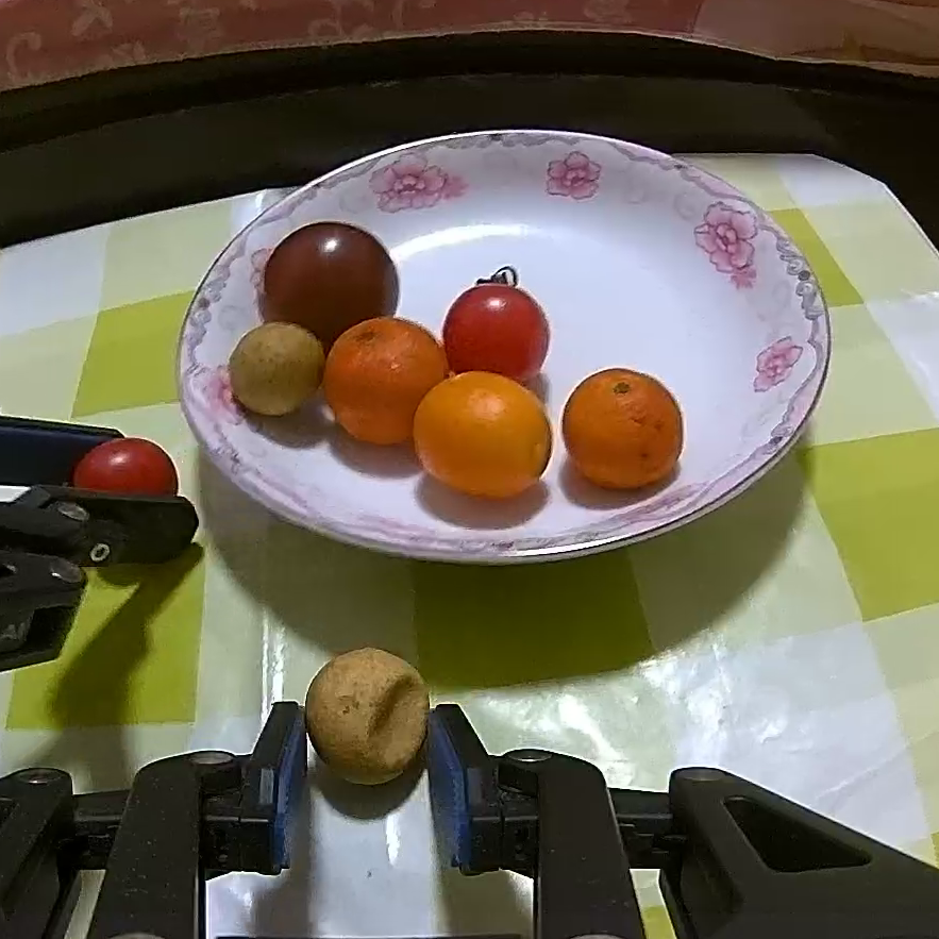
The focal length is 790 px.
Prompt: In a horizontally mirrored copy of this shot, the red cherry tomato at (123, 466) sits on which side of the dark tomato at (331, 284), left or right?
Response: right

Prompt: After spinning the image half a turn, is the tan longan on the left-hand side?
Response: no

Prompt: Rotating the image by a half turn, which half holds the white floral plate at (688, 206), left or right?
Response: left

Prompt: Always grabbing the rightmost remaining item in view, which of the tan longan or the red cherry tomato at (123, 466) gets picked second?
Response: the red cherry tomato

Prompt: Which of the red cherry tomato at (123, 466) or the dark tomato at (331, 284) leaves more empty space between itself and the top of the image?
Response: the red cherry tomato

